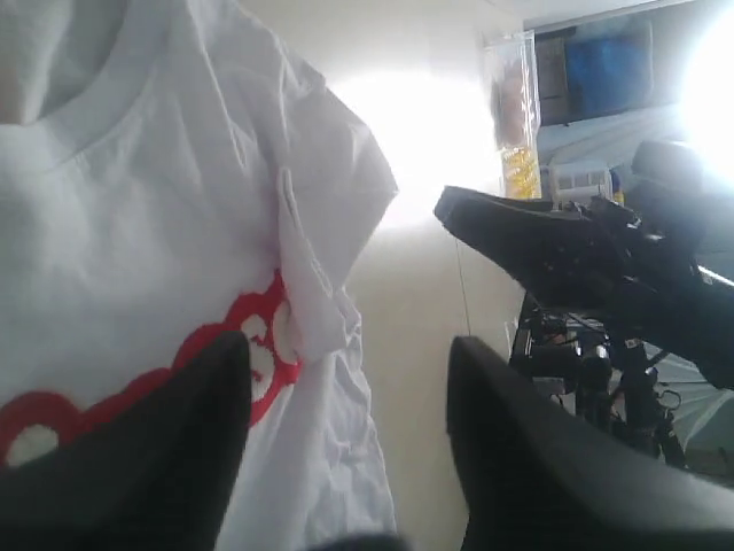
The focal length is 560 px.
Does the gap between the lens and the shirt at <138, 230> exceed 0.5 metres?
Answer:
no
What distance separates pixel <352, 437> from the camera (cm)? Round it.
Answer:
approximately 41 centimetres
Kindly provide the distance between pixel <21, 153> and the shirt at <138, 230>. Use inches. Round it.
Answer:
approximately 2 inches
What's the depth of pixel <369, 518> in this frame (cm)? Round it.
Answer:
approximately 43 centimetres
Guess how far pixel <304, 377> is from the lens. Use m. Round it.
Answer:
approximately 0.35 metres
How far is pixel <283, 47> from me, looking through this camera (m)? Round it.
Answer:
approximately 0.34 metres
